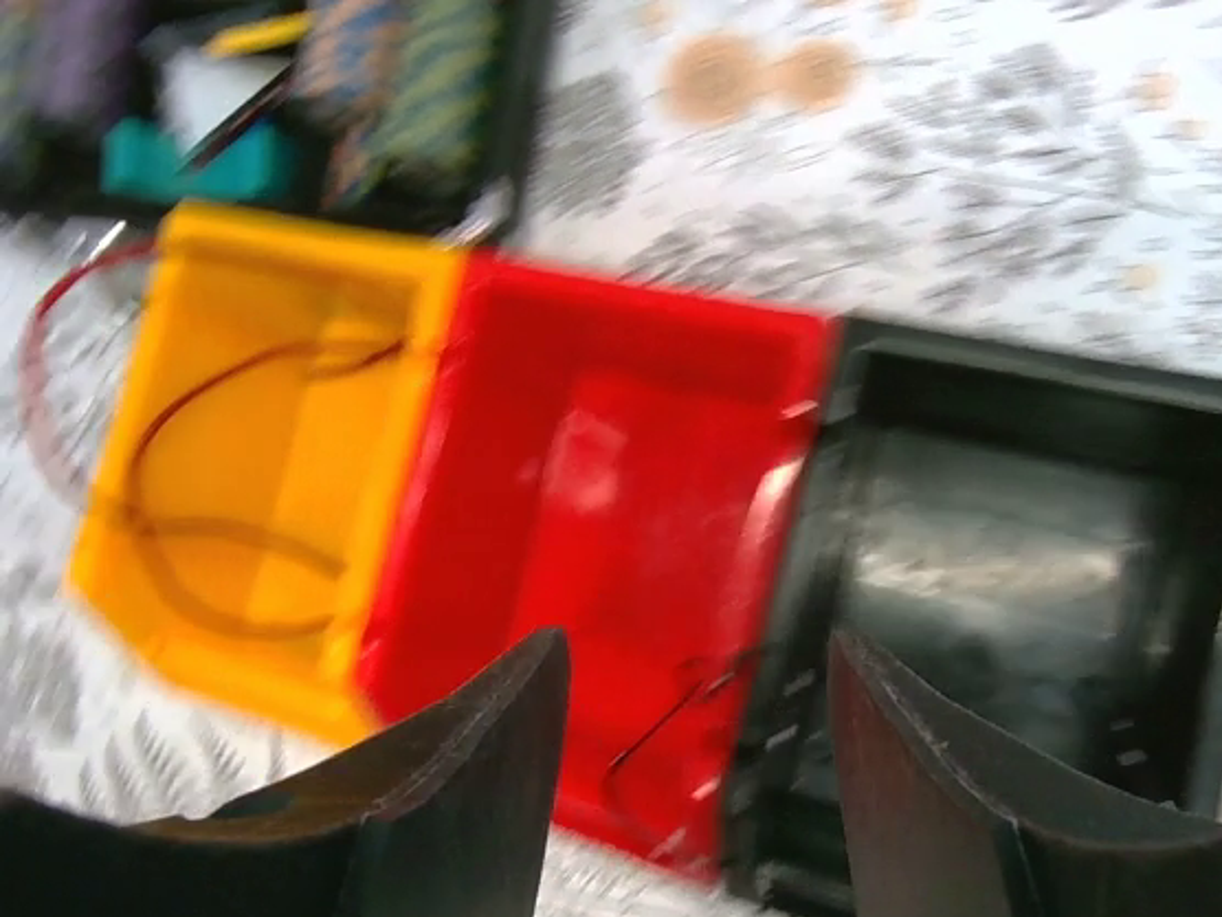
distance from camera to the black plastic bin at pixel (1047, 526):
29.0 centimeters
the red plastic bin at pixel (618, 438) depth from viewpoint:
33.4 centimeters
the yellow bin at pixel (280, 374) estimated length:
17.7 centimeters
